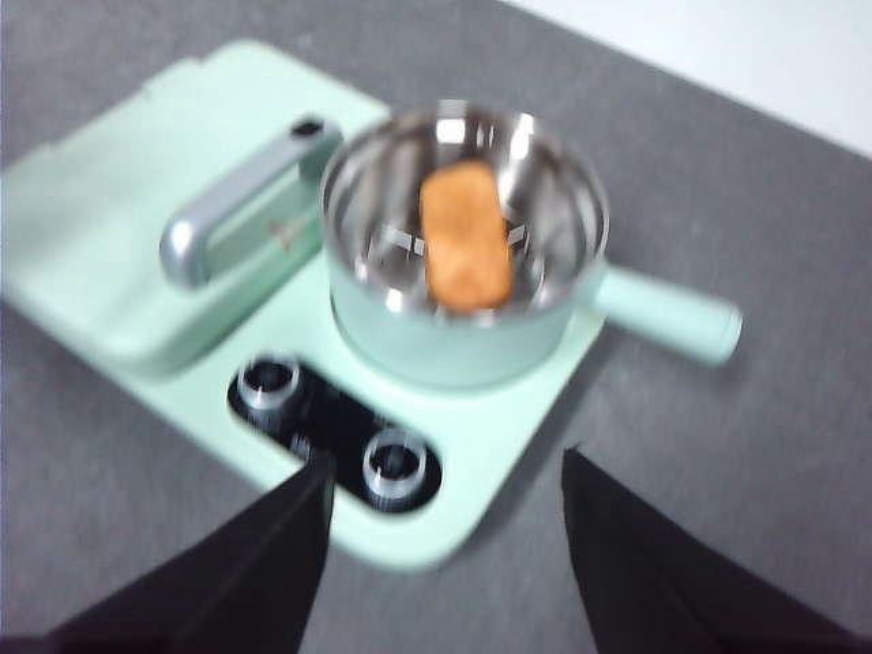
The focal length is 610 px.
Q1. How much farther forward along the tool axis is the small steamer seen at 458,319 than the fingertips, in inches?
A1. 6.6

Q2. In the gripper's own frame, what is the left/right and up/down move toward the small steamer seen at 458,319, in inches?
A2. right by 0.2, down by 1.2

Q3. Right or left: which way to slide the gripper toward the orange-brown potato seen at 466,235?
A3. right

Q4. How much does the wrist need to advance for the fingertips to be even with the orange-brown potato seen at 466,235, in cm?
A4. 21.6

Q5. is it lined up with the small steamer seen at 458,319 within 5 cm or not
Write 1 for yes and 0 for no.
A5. 1

